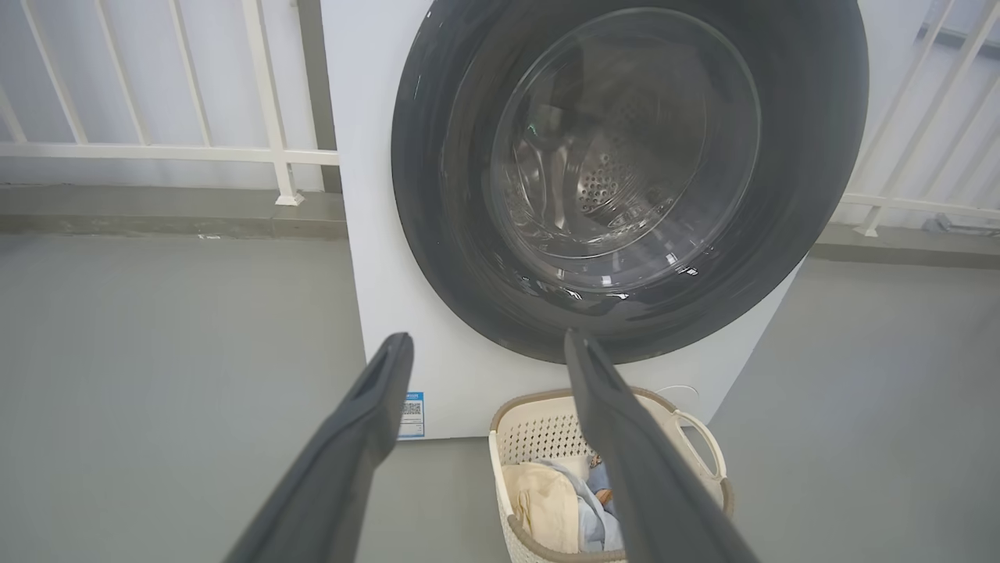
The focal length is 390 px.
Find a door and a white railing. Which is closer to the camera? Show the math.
Door: pixel (438, 234), depth ≈ 40.3 cm
White railing: pixel (155, 152), depth ≈ 103.7 cm
Depths: 40.3 < 103.7
Closer to the camera: door
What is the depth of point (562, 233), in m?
0.49
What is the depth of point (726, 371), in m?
0.62
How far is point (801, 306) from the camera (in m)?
1.11
